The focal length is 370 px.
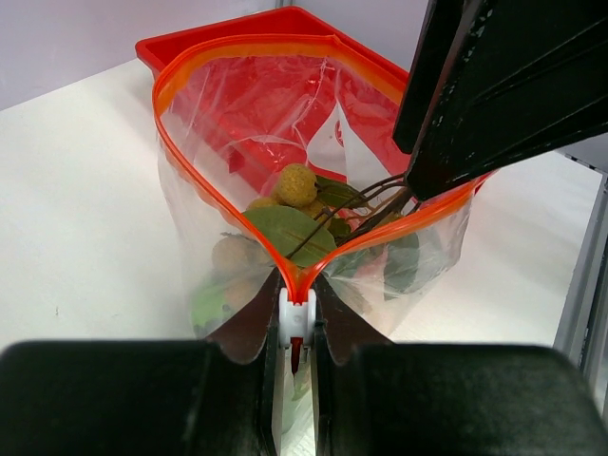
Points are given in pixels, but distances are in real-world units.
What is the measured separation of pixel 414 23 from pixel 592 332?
1.880ft

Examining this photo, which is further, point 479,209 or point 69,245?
point 479,209

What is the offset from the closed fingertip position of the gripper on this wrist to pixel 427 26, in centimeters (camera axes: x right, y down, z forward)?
(5.2, -10.4, 0.2)

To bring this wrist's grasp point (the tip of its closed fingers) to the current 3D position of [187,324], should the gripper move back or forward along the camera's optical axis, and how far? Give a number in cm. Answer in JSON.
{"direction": "forward", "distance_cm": 18.9}

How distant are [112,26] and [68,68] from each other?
90 millimetres

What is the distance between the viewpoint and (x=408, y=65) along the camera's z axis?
0.72 m

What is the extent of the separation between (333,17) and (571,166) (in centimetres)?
52.6

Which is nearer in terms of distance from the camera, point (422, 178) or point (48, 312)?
point (422, 178)

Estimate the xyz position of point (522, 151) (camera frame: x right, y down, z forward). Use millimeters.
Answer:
(71, -26, 120)

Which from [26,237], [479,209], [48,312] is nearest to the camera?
[48,312]

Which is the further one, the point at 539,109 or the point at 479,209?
the point at 479,209

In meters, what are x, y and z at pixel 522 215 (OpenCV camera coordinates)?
(0.284, -0.021, 0.482)

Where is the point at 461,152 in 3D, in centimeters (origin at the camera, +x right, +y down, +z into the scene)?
(5.3, -2.7, 12.5)

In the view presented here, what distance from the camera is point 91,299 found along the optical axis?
1.120ft

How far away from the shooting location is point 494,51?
0.11m

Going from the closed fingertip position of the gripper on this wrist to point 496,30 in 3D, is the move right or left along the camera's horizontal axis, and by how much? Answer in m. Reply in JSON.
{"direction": "right", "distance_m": 0.056}

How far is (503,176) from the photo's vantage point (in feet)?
1.73

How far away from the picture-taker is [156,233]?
396 mm

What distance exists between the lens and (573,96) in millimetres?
108

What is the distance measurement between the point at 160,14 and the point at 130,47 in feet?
0.24

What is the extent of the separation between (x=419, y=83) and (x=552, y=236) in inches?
16.03

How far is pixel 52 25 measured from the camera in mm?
476

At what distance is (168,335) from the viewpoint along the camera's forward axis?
33.0 centimetres

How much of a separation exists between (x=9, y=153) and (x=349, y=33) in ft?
2.07

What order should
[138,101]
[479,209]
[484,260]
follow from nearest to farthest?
1. [484,260]
2. [479,209]
3. [138,101]

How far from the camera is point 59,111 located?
495mm

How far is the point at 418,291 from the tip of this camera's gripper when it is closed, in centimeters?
25.2
